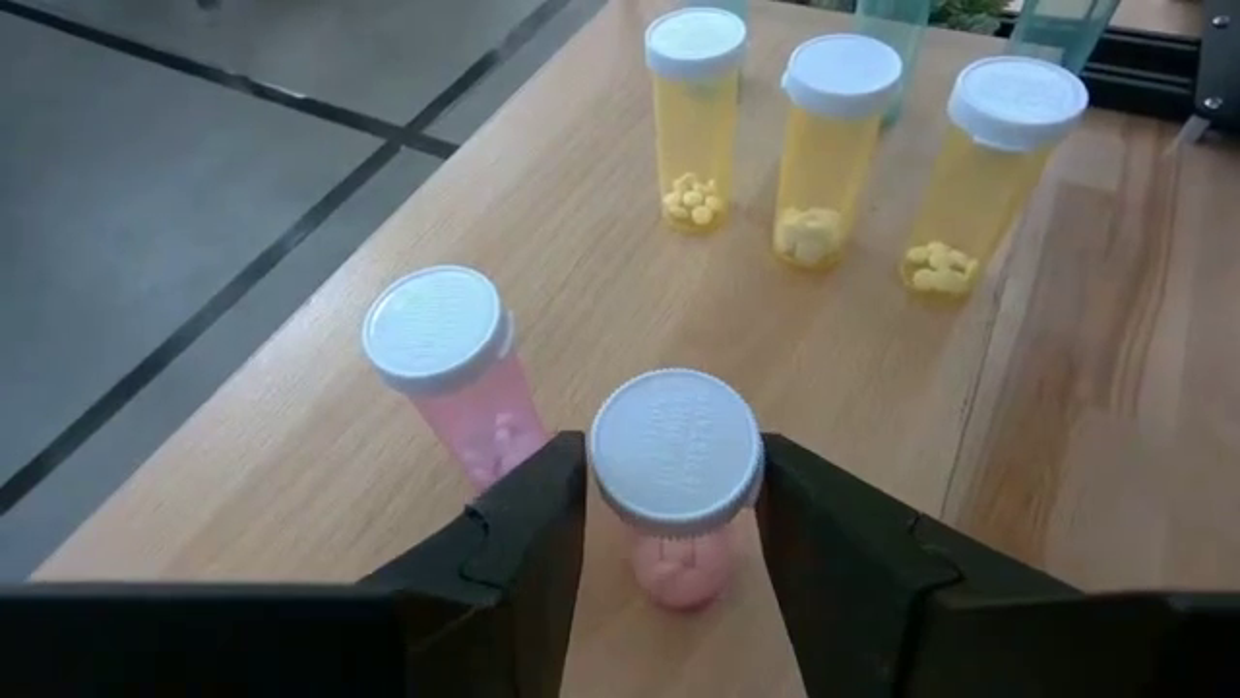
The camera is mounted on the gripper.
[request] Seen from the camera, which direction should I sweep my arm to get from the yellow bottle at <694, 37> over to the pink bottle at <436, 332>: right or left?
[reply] left
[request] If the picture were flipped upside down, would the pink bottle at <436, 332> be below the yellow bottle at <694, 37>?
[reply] no
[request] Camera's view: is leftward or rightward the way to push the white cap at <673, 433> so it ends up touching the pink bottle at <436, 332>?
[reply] leftward
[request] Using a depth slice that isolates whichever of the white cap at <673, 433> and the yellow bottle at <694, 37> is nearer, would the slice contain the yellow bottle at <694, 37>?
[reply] no
